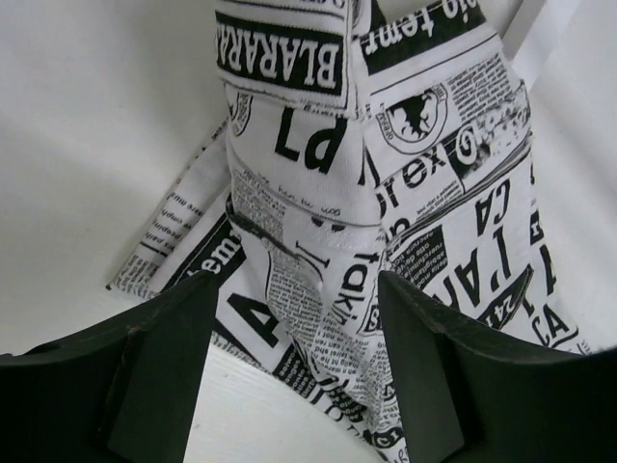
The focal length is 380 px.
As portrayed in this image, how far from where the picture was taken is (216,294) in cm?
14.9

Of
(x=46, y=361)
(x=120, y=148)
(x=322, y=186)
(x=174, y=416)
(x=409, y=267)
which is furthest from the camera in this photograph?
(x=409, y=267)

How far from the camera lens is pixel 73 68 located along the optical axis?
0.611 ft

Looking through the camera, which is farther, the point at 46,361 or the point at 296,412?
the point at 296,412

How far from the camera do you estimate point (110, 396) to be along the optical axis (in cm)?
7.0

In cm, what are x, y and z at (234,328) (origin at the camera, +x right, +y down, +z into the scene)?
(-5.1, 6.1, 25.3)

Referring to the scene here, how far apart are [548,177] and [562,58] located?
0.304 ft

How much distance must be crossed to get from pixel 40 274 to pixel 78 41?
0.125 m

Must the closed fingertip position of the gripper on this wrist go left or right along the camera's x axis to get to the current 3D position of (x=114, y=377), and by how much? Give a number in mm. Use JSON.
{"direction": "left", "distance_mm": 32}

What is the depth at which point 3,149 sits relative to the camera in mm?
186

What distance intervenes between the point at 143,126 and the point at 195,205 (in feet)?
0.169

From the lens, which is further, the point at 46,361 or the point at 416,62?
the point at 416,62

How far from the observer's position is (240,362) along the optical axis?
268 millimetres

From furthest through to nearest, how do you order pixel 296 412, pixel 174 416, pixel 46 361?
pixel 296 412, pixel 174 416, pixel 46 361

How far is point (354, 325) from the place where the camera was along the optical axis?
0.656 feet

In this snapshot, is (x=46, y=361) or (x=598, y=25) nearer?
(x=46, y=361)

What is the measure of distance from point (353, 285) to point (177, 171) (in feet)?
0.393

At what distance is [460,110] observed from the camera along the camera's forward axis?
22.7 centimetres

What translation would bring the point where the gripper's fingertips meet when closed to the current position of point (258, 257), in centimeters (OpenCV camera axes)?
(-2.4, -0.5, 6.3)

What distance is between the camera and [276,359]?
0.271 m

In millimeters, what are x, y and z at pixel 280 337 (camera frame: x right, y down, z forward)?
(-22, 71, 267)

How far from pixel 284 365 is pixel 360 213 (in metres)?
0.154

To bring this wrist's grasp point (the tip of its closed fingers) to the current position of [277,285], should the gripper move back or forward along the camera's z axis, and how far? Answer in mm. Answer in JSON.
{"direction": "forward", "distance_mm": 66}

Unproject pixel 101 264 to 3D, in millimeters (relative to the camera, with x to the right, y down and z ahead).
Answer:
(-122, 16, 218)

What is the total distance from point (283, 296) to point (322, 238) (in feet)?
0.193

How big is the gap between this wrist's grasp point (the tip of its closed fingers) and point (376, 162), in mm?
99

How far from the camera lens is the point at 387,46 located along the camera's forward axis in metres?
0.202
